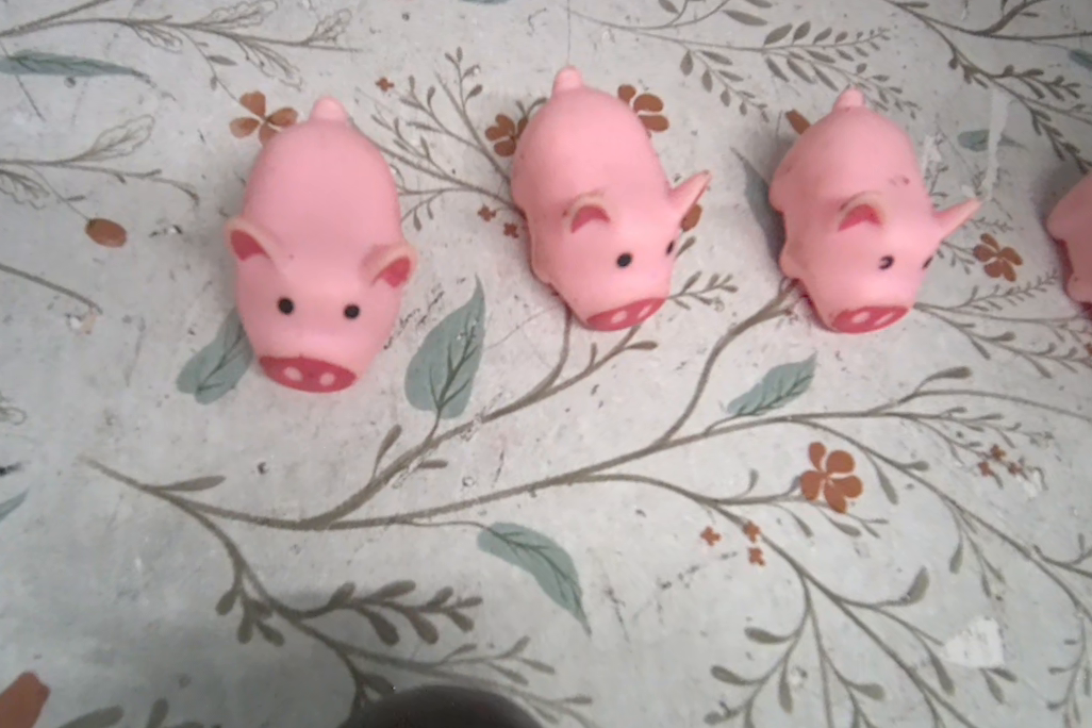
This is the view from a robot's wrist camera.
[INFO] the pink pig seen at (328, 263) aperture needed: 3.0 centimeters
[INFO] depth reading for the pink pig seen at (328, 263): 12.4 centimeters
